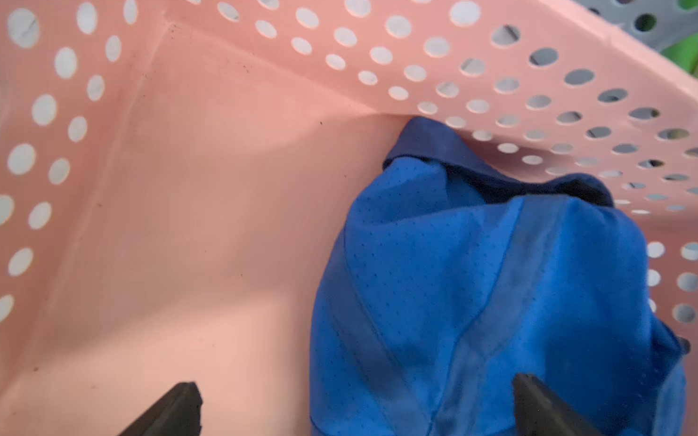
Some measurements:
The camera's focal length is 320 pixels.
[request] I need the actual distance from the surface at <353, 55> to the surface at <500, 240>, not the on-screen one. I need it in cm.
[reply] roughly 8.5 cm
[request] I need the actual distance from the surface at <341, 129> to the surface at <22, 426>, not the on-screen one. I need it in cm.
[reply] roughly 15.9 cm
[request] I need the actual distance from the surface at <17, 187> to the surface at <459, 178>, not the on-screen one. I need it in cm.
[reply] roughly 15.7 cm
